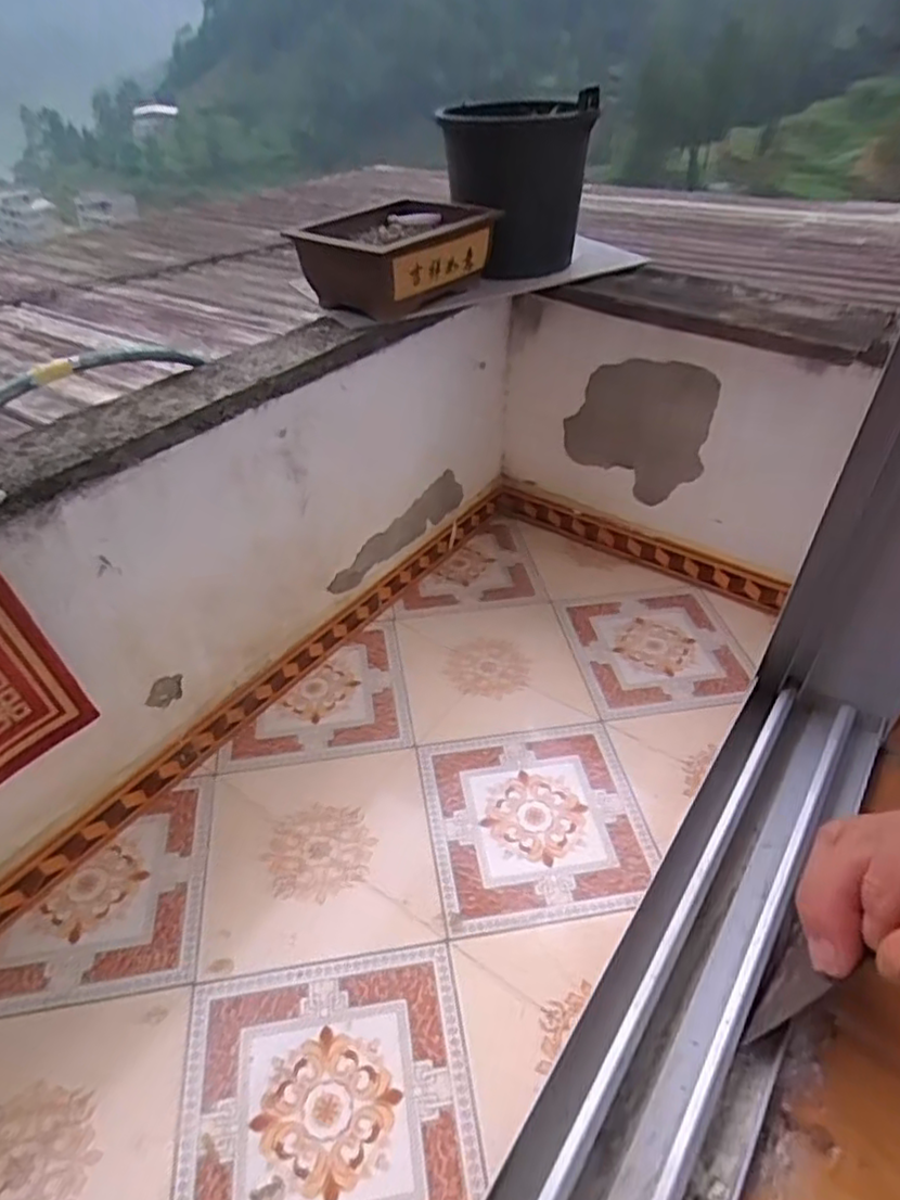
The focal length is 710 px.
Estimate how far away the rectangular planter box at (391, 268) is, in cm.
151.5
